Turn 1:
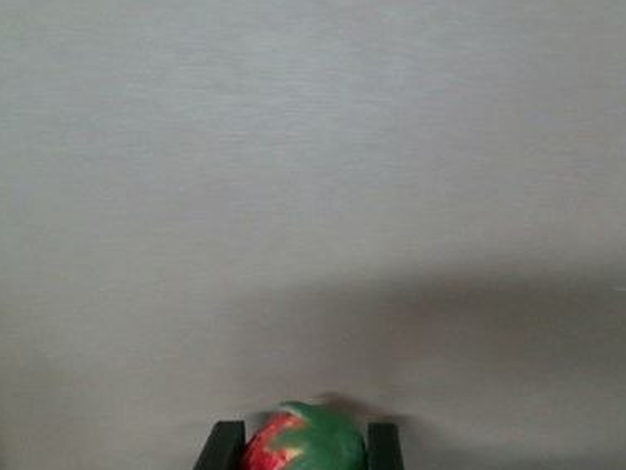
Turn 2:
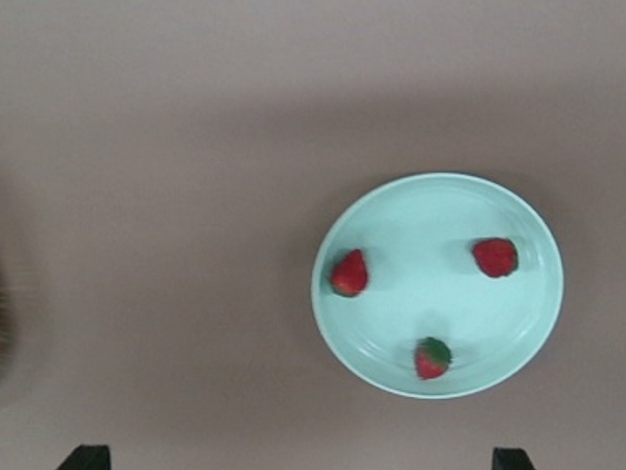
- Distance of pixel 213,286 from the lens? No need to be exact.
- About 55 centimetres.
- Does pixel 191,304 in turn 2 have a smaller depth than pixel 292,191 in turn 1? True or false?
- False.
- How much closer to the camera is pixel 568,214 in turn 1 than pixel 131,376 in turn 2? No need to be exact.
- 43 centimetres.
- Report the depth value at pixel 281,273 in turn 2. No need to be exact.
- About 54 centimetres.
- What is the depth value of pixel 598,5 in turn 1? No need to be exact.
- About 15 centimetres.
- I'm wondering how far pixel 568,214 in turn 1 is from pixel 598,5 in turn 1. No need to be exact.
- About 5 centimetres.
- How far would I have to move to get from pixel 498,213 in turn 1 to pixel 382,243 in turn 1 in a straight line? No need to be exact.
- About 3 centimetres.
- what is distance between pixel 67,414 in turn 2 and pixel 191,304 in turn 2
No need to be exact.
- About 17 centimetres.
